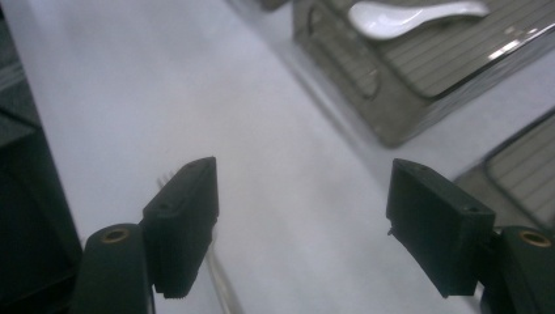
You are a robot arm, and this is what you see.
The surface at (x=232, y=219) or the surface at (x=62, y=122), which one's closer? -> surface at (x=232, y=219)
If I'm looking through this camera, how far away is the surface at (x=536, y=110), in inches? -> 9
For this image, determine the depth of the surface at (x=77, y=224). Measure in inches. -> 9
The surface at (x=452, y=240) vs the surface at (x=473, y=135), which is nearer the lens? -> surface at (x=452, y=240)
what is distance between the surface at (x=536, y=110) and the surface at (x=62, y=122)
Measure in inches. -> 16
